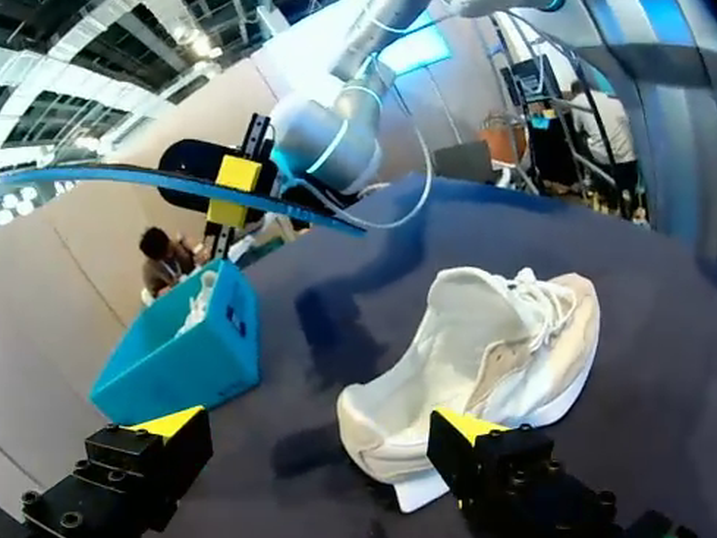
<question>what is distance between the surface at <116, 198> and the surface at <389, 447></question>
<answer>111.2in</answer>
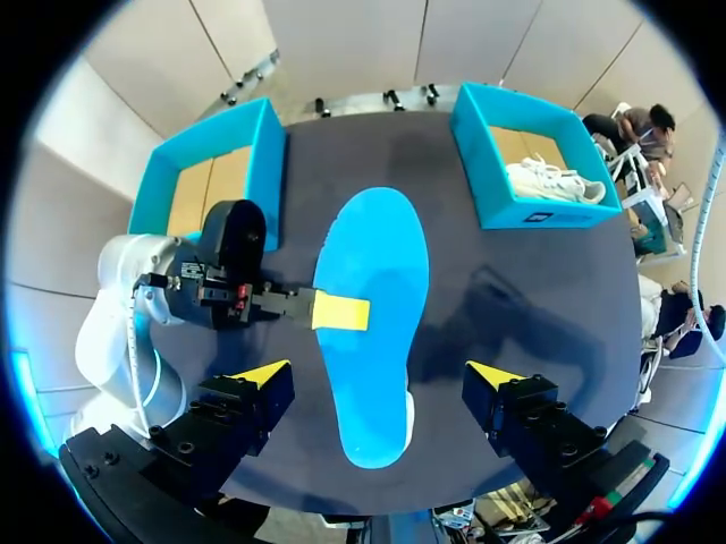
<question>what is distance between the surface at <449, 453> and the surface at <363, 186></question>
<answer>23.1in</answer>
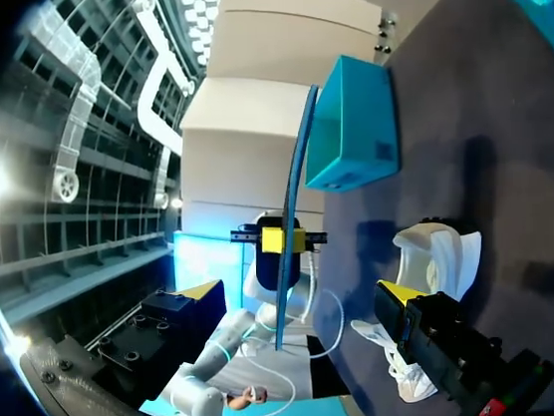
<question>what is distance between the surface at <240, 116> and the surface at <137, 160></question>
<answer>180.6in</answer>
